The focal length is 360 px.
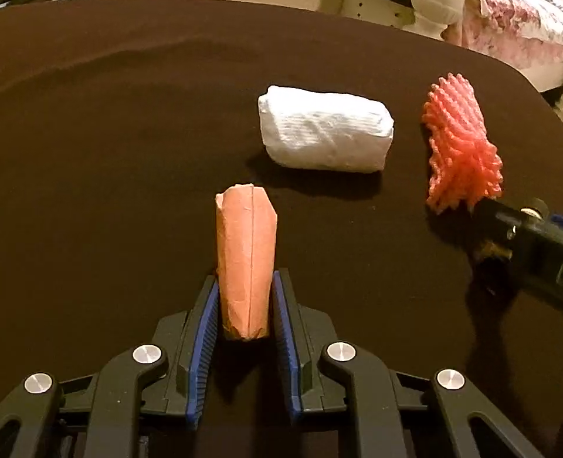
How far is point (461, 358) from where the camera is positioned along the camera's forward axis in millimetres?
130

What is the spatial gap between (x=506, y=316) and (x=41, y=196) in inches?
9.00

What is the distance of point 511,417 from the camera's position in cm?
11.5

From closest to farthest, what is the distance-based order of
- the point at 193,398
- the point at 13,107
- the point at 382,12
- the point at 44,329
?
the point at 193,398, the point at 44,329, the point at 13,107, the point at 382,12

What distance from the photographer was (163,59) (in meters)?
0.22

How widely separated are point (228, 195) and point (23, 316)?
0.09 meters

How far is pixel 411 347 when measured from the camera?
131 mm

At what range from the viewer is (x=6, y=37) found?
0.23 meters

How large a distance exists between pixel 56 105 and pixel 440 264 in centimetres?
23.1

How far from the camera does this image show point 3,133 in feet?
0.52

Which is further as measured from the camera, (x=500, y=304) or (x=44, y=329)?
(x=500, y=304)

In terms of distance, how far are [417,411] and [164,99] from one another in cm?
19.9

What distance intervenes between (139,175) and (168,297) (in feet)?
0.21

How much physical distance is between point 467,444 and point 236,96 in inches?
8.11

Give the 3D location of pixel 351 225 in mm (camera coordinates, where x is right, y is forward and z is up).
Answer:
(32, 162, 1)

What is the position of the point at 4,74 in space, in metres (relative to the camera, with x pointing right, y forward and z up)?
(-0.206, 0.191, 0.112)

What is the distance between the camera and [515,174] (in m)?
0.21

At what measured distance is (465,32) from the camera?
0.55 m

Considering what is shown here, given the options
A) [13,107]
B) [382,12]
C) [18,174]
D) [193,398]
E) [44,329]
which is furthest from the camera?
[382,12]

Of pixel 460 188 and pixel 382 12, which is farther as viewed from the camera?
pixel 382 12

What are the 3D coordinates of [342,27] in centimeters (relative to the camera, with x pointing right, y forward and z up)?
(6.2, 30.0, 18.9)

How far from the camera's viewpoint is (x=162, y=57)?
0.729ft
